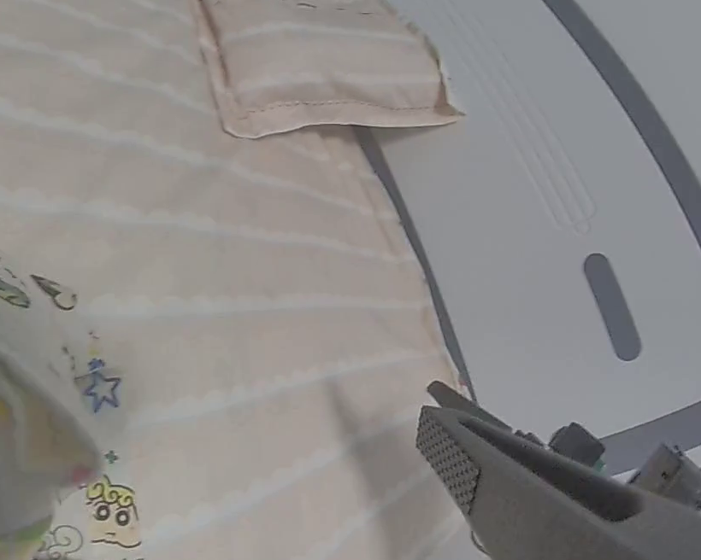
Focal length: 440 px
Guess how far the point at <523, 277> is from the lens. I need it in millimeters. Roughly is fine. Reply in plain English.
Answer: Roughly 701 millimetres from the viewpoint.
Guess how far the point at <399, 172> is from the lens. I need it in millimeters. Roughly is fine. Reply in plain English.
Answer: Roughly 791 millimetres from the viewpoint.
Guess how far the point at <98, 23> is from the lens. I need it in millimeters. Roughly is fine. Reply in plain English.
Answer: Roughly 346 millimetres from the viewpoint.
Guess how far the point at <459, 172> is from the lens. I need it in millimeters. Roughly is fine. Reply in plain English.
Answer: Roughly 743 millimetres from the viewpoint.
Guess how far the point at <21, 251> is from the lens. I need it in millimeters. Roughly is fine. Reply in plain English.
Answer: Roughly 224 millimetres from the viewpoint.
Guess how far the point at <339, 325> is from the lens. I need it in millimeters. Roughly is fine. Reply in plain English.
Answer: Roughly 523 millimetres from the viewpoint.
